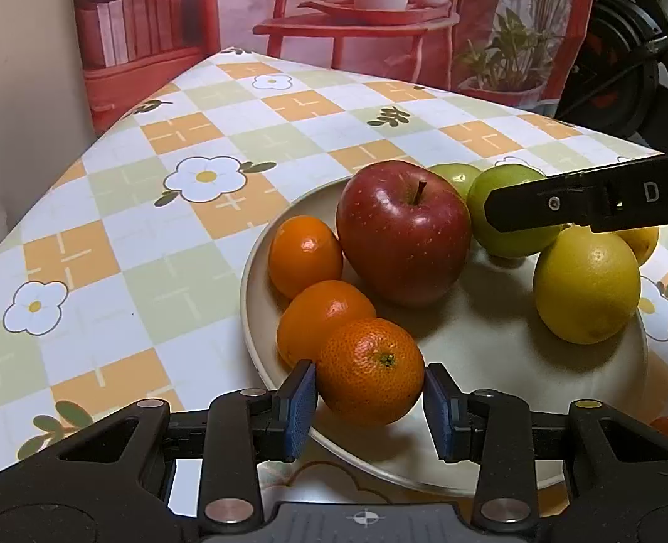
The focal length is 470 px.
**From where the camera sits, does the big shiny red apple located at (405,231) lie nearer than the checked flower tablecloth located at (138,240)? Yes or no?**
yes

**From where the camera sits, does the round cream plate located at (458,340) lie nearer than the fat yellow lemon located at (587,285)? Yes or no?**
no

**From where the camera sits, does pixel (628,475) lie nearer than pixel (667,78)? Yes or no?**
yes

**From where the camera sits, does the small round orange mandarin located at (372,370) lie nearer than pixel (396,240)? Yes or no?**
yes

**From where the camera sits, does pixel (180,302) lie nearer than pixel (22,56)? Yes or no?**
yes

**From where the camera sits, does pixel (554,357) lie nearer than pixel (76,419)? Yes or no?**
no

